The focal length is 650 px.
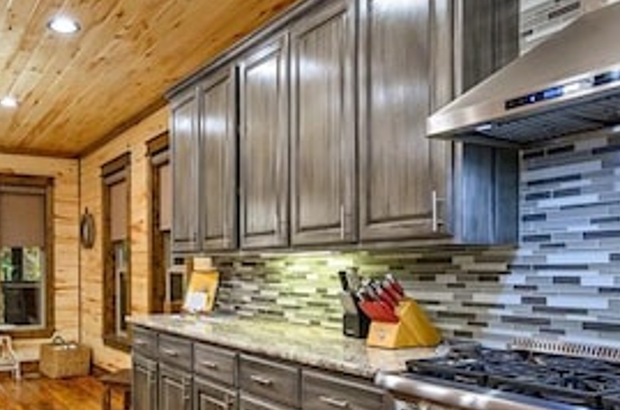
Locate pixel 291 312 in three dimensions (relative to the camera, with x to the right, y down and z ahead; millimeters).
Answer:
(-123, 632, 3736)

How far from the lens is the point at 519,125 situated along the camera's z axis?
2204mm

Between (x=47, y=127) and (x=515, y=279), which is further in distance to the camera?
(x=47, y=127)

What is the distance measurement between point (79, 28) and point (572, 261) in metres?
2.90

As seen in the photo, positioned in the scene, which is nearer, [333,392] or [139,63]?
[333,392]

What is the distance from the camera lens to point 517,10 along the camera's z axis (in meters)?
2.52

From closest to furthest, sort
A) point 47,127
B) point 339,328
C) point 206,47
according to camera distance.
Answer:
1. point 339,328
2. point 206,47
3. point 47,127

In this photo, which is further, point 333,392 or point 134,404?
point 134,404

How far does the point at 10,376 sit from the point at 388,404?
19.2 feet

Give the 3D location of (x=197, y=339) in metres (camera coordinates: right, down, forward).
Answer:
(-0.58, 0.69, 3.18)

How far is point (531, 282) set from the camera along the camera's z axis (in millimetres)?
2453

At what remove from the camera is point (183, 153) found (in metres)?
4.20

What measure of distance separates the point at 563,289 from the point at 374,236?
70 centimetres

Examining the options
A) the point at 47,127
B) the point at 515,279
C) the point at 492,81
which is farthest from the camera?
the point at 47,127

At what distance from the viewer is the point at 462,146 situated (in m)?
2.38

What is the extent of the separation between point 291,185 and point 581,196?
1.30 meters

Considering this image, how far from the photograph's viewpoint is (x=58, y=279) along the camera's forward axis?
7.14 m

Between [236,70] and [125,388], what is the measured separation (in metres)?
2.23

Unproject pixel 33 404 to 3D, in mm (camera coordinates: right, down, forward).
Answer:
(-2419, 1736, 5255)

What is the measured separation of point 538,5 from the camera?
8.10 ft

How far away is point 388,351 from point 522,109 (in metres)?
1.08

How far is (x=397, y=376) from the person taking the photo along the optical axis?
6.52 feet

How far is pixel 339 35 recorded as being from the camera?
2.88 metres
